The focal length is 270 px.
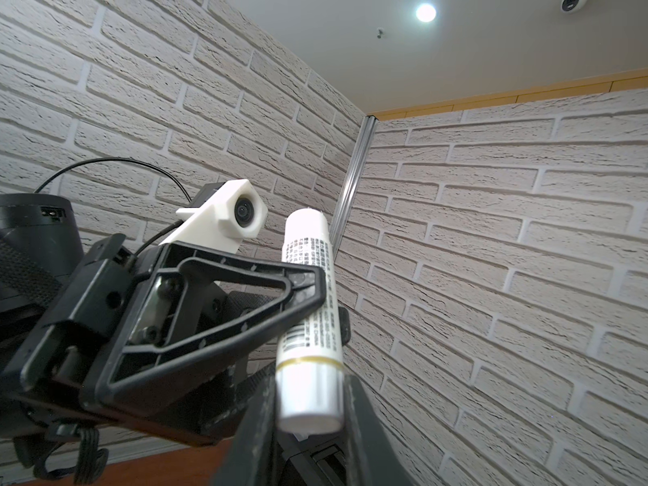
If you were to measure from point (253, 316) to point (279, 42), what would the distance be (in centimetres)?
76.0

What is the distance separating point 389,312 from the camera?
2.453ft

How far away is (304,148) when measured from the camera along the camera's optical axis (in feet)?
2.597

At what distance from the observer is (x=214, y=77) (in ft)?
1.977

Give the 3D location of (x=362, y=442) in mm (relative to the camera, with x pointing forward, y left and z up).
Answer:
(68, -9, -45)

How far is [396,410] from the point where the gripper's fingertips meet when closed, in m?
0.696

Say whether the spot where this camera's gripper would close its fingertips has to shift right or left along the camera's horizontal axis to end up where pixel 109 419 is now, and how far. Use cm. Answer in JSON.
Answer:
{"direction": "left", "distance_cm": 8.8}

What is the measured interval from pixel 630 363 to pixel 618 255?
0.150 metres

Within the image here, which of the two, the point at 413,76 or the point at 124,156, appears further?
the point at 413,76

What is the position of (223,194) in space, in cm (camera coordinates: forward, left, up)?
(18.7, 7.1, 3.2)

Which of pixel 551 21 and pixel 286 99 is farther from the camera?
pixel 286 99

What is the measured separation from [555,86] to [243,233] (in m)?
0.717

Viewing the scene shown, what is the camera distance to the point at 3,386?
0.312 ft

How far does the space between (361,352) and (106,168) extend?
0.742 meters

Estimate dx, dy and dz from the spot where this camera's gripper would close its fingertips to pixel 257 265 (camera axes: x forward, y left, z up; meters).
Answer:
(0.025, 0.026, 0.040)

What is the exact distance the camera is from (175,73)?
0.557 metres

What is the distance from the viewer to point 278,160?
750mm

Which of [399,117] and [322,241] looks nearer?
[322,241]

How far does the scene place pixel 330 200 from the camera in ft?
2.944

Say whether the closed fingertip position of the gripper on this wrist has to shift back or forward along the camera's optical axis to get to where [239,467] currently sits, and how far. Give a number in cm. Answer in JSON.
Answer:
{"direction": "back", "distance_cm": 4.0}

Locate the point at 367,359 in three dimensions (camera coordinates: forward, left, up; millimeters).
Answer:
(773, -119, -303)

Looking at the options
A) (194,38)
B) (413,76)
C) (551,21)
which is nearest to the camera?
(551,21)

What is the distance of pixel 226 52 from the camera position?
605mm

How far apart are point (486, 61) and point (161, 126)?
68.9 centimetres

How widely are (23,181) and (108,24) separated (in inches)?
12.04

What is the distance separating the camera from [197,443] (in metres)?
0.139

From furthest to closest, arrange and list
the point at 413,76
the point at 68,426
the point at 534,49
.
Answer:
the point at 413,76, the point at 534,49, the point at 68,426
